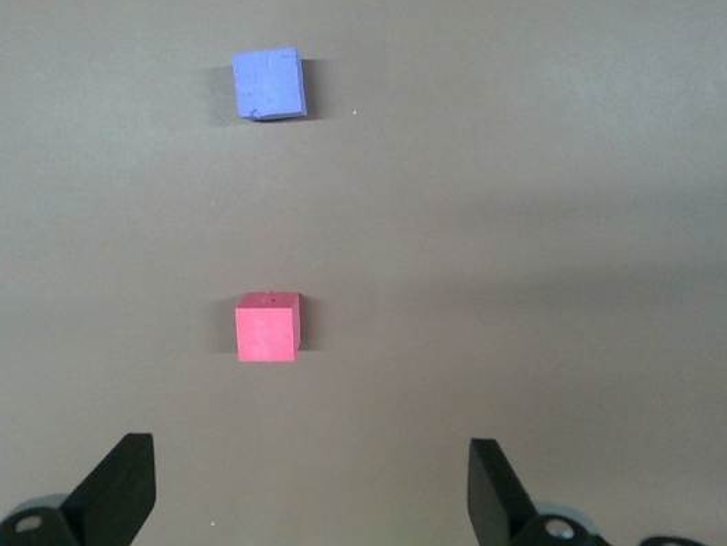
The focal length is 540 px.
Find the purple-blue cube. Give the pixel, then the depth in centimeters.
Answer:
[270, 83], 49.5 centimeters

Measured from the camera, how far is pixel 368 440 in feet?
2.117

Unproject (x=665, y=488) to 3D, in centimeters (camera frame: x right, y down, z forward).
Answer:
(37.0, 26.4, 66.4)

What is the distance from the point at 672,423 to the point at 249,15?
2.178ft

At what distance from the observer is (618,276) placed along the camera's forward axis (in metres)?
0.603

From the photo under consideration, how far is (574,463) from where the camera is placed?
655mm

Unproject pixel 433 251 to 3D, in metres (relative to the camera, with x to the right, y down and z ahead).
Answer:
(0.076, -0.024, 0.594)

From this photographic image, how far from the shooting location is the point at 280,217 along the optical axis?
583mm

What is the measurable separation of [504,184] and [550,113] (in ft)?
0.279

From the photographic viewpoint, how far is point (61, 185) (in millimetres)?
571

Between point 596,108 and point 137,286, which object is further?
point 137,286

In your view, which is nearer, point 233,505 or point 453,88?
point 453,88

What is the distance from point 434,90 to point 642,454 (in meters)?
0.496

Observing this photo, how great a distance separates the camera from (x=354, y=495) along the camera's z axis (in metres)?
0.662

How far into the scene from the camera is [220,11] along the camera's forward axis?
1.752 feet

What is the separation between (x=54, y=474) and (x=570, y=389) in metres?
0.640

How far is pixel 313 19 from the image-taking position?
1.762ft

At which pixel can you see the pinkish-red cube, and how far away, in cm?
(267, 328), 55.0 cm

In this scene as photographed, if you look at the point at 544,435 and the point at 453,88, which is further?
the point at 544,435
